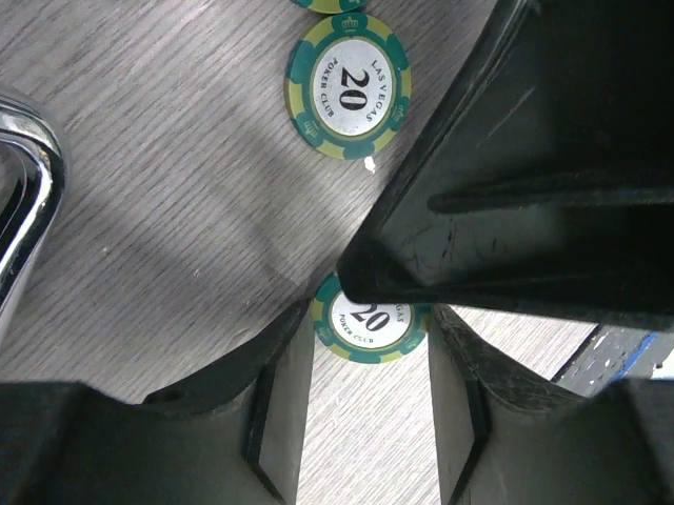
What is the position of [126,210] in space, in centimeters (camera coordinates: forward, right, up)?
(11.7, -5.2, 1.0)

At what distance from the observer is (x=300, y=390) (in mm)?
117

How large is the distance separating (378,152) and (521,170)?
0.211 feet

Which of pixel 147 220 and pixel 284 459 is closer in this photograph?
pixel 284 459

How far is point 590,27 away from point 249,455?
88mm

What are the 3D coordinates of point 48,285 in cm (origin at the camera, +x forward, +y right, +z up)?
(11.5, -6.9, -0.8)

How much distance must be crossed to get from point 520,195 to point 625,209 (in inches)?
0.77

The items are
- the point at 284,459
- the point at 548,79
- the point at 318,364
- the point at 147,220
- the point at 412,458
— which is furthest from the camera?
the point at 412,458

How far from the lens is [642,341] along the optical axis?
0.979ft

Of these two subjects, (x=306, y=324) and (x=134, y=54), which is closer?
(x=134, y=54)

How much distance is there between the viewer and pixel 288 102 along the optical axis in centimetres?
12.3

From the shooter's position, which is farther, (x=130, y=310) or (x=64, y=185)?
(x=130, y=310)

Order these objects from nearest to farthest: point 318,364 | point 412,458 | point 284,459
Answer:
1. point 284,459
2. point 318,364
3. point 412,458

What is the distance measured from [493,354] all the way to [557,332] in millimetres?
172

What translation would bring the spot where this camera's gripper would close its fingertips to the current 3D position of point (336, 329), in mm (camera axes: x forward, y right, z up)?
(3, -9, -7)

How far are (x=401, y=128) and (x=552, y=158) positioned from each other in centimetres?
6.9

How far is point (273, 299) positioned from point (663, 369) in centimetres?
34.0

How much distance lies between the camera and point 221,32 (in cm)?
11.1

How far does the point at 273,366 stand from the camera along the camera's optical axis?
0.090 meters

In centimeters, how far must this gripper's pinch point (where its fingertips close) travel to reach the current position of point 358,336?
1.0

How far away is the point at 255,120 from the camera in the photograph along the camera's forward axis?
0.123 metres

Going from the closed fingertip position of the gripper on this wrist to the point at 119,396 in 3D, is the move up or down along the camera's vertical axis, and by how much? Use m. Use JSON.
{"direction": "down", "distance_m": 0.022}

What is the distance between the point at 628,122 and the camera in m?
0.075

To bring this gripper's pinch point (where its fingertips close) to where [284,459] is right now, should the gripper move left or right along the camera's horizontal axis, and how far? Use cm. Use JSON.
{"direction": "left", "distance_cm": 2.0}

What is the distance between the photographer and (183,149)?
0.385 feet

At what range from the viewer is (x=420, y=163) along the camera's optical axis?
9.4 centimetres

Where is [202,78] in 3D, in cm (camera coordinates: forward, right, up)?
(11.3, -3.2, 4.2)
